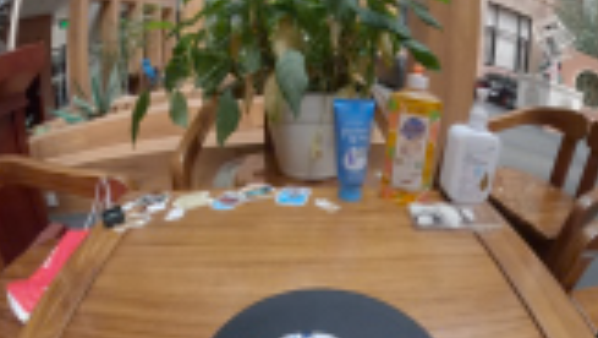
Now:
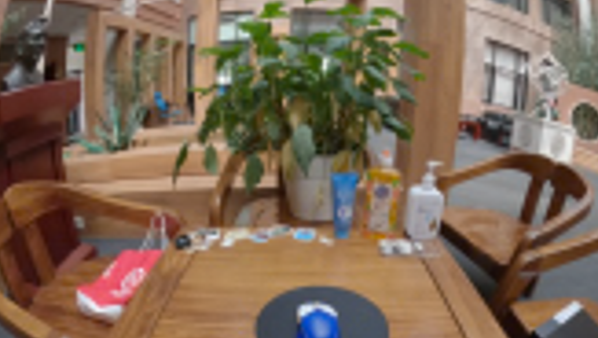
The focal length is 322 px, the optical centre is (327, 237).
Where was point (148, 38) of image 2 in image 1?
[134, 6]
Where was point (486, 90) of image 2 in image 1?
[487, 52]
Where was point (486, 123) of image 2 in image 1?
[489, 84]
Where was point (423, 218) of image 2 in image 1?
[472, 172]
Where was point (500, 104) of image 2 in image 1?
[502, 67]
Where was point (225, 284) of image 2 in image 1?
[157, 287]
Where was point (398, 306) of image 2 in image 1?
[459, 324]
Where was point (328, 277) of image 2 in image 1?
[332, 269]
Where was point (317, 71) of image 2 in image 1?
out of view
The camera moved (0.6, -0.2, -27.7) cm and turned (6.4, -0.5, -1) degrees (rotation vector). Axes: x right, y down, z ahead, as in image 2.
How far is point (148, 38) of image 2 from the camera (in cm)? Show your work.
In image 1: (134, 6)
Lens distortion: too large to triangulate
Estimated depth ≈ 523.6 cm
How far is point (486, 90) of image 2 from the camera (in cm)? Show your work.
In image 1: (487, 52)
Lens distortion: too large to triangulate
Estimated depth ≈ 654.2 cm
